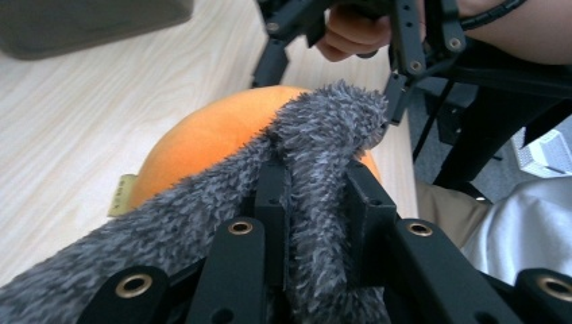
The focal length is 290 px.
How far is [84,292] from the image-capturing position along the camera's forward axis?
0.221ft

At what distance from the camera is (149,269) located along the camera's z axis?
2.41 inches

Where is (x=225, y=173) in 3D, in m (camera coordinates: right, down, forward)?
(-0.019, 0.004, 0.093)

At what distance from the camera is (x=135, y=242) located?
7.9 centimetres

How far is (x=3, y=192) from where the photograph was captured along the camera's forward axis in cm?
19.8

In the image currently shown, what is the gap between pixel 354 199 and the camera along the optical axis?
83 millimetres

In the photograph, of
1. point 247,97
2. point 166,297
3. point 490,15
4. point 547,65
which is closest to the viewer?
point 166,297

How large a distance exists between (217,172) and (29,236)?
0.176 m

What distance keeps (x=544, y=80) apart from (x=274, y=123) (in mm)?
401

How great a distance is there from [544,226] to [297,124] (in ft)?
1.154

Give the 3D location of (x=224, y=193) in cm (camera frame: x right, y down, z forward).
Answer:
(-1.9, 1.0, 9.2)

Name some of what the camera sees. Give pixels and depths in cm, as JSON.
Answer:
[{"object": "ball", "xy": [203, 142], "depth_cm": 11.6}, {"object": "cloth", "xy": [324, 127], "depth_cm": 9.5}]

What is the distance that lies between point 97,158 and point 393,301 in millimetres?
236

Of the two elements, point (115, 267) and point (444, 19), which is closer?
point (115, 267)

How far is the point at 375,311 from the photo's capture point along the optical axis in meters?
0.078

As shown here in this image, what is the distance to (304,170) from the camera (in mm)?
89

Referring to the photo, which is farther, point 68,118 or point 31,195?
point 68,118

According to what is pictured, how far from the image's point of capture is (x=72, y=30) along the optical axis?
0.895 feet
